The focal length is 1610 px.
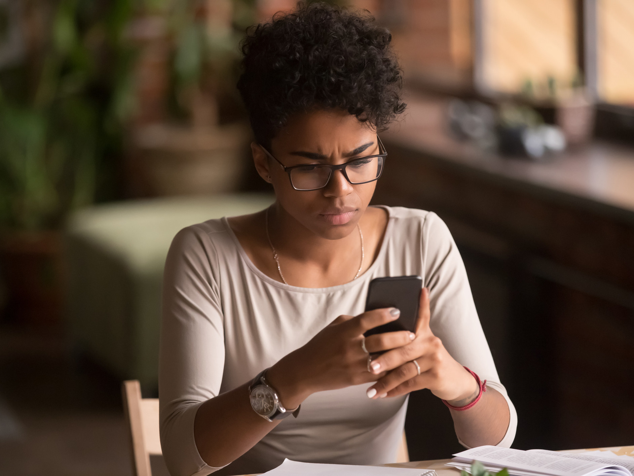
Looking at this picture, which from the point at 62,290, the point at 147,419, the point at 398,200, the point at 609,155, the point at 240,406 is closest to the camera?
the point at 240,406

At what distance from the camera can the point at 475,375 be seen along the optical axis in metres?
2.28

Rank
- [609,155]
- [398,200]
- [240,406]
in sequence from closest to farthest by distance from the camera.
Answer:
[240,406]
[609,155]
[398,200]

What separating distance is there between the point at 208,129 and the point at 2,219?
43.5 inches

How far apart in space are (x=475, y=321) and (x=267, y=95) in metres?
0.55

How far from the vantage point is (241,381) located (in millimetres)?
2545

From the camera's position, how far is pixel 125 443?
5.32 m

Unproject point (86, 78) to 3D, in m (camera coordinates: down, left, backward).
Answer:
(-0.75, 1.08, -7.54)

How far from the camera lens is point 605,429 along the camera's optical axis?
14.4 ft

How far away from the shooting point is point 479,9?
7.05 m

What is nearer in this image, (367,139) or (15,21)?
(367,139)

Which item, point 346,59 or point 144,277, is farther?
point 144,277

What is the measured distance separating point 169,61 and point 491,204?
9.09 ft

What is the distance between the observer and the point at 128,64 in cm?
731

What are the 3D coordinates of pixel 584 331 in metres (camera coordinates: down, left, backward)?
(0.26, -0.74, -4.46)

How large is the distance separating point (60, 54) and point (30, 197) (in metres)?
0.69

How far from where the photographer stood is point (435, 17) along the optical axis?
293 inches

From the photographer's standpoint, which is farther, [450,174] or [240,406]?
[450,174]

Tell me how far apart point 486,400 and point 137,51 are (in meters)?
5.24

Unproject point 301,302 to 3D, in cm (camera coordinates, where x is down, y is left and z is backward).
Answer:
(10, 2, -257)

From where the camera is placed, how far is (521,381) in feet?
15.5

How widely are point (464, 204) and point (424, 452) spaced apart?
89.0 inches

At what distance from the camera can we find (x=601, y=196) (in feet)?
13.6
